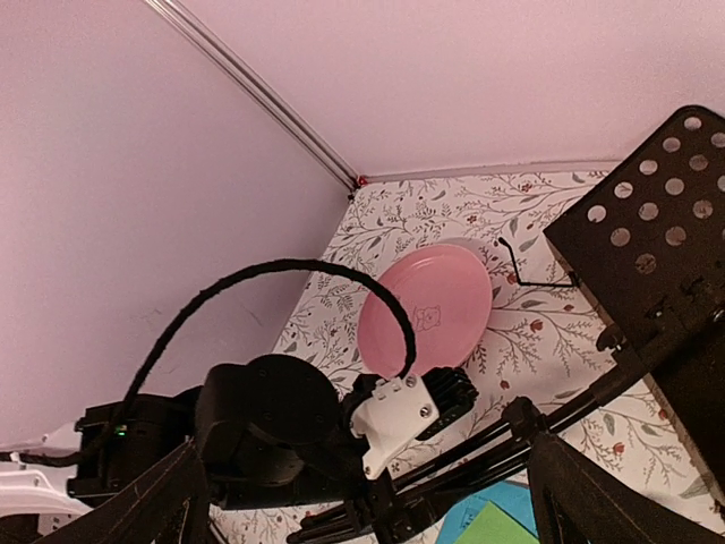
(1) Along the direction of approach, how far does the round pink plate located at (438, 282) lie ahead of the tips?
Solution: 39.5 centimetres
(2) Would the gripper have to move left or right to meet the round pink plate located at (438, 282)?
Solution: Right
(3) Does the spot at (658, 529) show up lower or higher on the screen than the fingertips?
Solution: Lower
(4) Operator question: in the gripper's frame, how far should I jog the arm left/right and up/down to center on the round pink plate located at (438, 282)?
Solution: 10.1 centimetres to the right, 14.7 centimetres down
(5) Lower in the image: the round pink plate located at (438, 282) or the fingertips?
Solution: The fingertips
